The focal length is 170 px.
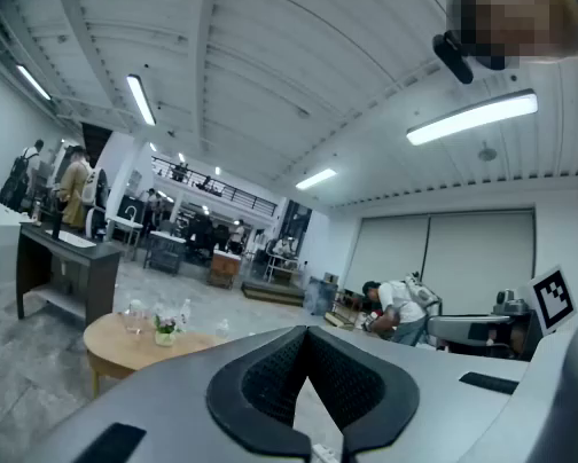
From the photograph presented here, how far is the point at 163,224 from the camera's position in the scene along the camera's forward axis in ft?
12.224

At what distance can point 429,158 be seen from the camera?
180.7cm

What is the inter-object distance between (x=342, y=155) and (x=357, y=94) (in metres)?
1.106

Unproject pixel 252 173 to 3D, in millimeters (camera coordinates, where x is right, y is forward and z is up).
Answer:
(-893, 4170, 1426)

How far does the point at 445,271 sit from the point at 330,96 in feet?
9.677

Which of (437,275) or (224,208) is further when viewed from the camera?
(224,208)

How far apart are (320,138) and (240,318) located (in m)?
2.929

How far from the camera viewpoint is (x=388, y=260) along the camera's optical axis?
3.101 meters

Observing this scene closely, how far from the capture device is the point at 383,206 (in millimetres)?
3327

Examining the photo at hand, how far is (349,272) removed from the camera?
385.8 cm

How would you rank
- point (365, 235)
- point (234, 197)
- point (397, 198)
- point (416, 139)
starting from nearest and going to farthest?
point (416, 139)
point (397, 198)
point (365, 235)
point (234, 197)

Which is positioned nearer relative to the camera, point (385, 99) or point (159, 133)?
point (385, 99)

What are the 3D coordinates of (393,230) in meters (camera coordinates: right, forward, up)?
(2.135, 3.193, 0.028)

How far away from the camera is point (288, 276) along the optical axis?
5245mm

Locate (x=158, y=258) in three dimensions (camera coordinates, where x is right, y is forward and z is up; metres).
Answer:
(-2.799, 3.271, -0.546)

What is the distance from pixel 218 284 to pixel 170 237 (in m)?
1.438

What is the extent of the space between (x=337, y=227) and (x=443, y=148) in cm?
320.1

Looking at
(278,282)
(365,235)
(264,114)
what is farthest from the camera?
(278,282)

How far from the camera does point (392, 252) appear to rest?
306.8cm

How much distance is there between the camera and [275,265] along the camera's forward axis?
493.3cm

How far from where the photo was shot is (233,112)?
7.510 feet

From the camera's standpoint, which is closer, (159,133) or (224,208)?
(159,133)

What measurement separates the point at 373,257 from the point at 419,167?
2026 millimetres
